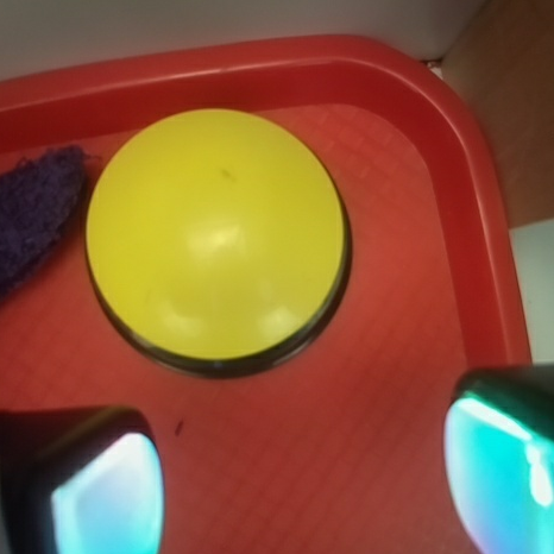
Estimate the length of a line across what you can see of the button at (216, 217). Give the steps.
Physical size ≈ 6.8 cm
Opposite edges: (216, 109), (216, 364)
Apparent size = 364 − 109 = 255 px
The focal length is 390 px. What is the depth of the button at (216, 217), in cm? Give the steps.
Distance = focal length × physical size ÷ apparent size = 390 × 6.8 ÷ 255 = 10.4 cm
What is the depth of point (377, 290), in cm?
14.3
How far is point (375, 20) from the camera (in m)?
0.121
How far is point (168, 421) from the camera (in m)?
0.131
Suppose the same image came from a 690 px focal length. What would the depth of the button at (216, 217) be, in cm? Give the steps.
Distance = focal length × physical size ÷ apparent size = 690 × 6.8 ÷ 255 = 18.4 cm
